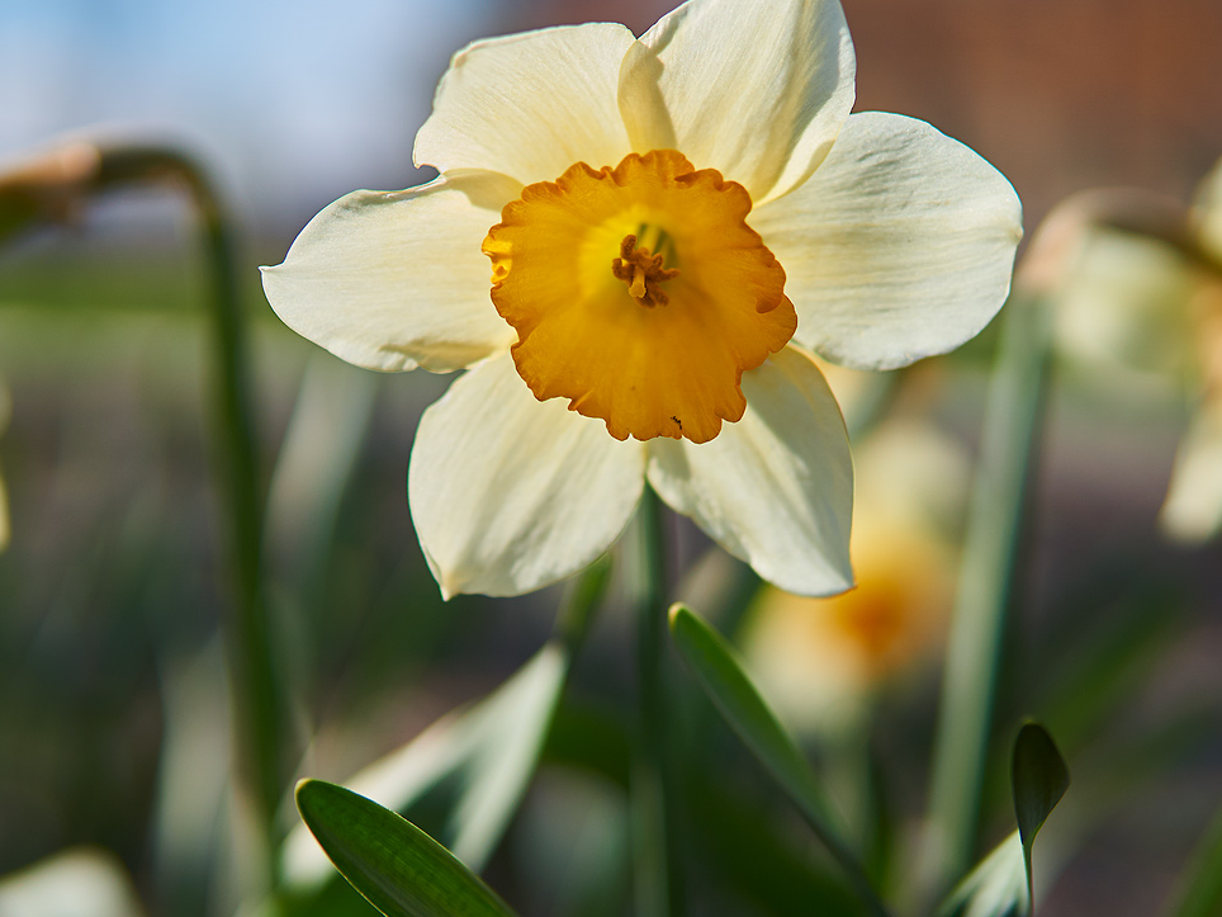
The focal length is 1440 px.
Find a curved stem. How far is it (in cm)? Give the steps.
Location: (231, 464)
Edge pixels: (175, 152), (270, 816)
Apparent span = sqrt((270 - 175)^2 + (816 - 152)^2) = 671 px
Actual span ≈ 10.2 cm
Depth = focal length * actual span / apparent span = 1440 * 10.2 / 671 = 21.9 cm
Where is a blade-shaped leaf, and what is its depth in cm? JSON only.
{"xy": [421, 784], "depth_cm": 19.9}
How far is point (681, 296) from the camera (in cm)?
17.5
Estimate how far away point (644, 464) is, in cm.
16.4
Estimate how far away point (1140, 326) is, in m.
0.27
